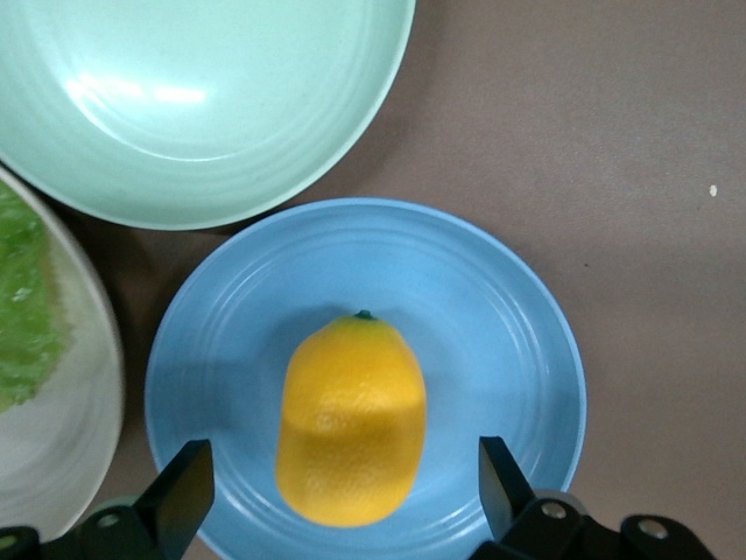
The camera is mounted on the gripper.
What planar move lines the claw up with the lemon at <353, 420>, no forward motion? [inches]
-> 0.1 inches to the right / 0.4 inches up.
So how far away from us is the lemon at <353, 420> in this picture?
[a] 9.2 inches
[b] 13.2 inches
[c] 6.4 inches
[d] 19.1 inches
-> [c] 6.4 inches
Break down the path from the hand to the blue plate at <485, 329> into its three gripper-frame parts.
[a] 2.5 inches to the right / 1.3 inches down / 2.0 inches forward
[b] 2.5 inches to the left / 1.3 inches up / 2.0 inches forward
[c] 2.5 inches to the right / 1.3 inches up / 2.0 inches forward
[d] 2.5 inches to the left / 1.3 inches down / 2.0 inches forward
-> [c] 2.5 inches to the right / 1.3 inches up / 2.0 inches forward
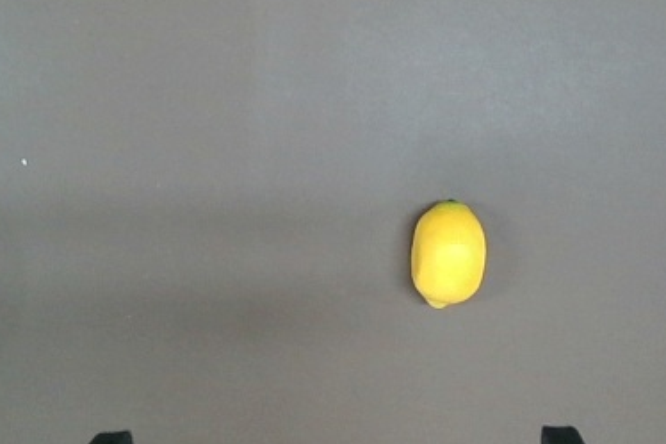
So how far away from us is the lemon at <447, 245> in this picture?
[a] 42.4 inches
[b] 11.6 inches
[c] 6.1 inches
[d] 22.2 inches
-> [d] 22.2 inches
